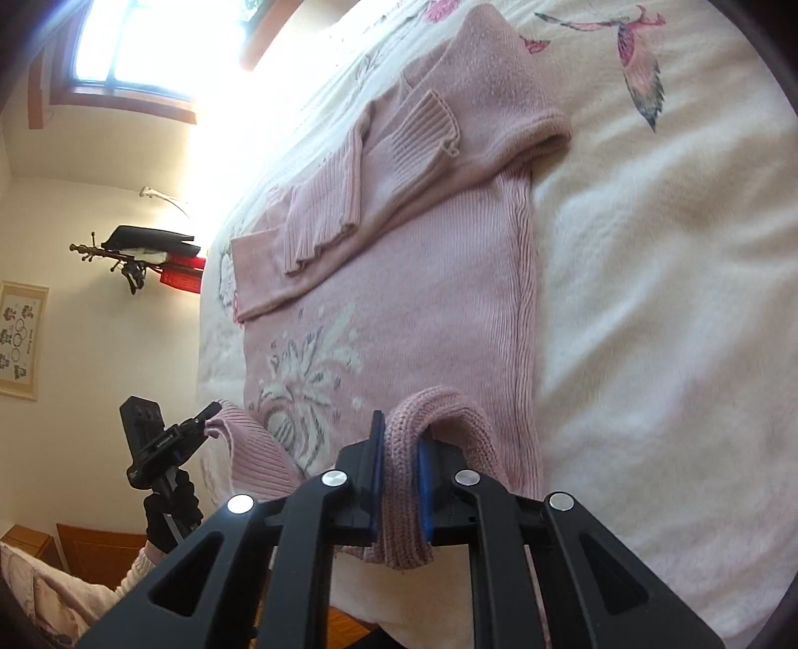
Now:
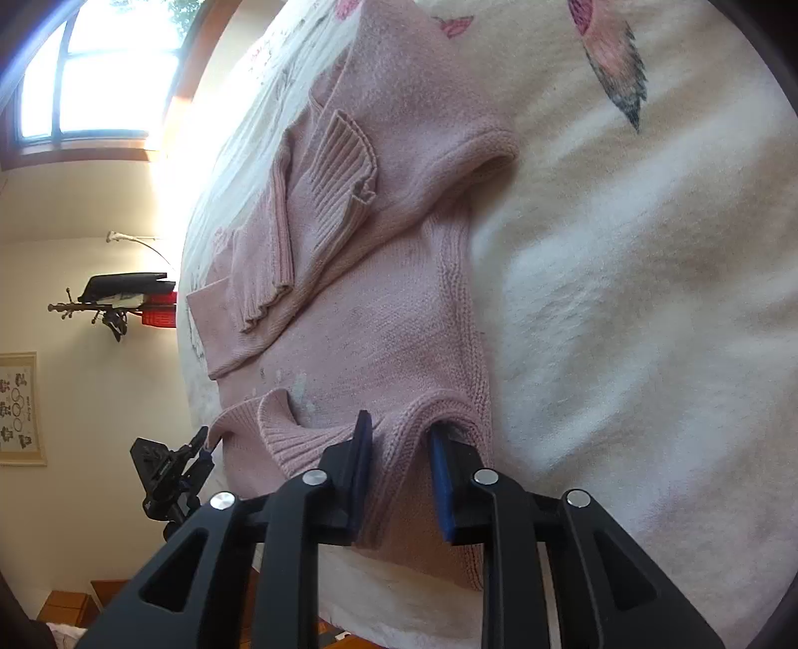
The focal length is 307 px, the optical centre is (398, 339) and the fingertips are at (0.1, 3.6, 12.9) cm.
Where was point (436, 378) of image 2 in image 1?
[492, 289]
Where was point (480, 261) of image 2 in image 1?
[540, 203]
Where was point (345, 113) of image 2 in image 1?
[437, 93]
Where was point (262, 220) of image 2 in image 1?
[334, 172]
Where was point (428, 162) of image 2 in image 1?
[507, 132]
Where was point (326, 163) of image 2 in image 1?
[413, 129]
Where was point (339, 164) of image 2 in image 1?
[426, 130]
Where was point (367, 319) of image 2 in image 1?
[435, 249]
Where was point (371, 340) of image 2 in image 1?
[436, 265]
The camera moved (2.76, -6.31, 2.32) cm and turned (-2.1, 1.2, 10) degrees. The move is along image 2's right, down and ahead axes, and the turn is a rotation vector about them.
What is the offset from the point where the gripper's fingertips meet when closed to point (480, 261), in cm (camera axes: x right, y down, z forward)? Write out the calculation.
Match in image 1: (540, 203)
Lens distortion: too large to triangulate
Depth: about 12.4 cm
Right of the camera: about 3.5 cm
Down from the camera: about -3.3 cm
Offset = (right, down, depth) - fingertips = (3.5, -3.3, 12.4) - (0.1, 3.6, 12.9) = (3.4, -6.9, -0.5) cm
Between the fingers? no
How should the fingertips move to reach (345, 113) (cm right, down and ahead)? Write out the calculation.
Match in image 1: (437, 93)
Lens distortion: too large to triangulate
Depth: about 16.6 cm
Right of the camera: about -3.6 cm
Down from the camera: about -15.5 cm
Offset = (right, down, depth) - fingertips = (-3.6, -15.5, 16.6) - (0.1, 3.6, 12.9) = (-3.7, -19.1, 3.7) cm
Between the fingers? no
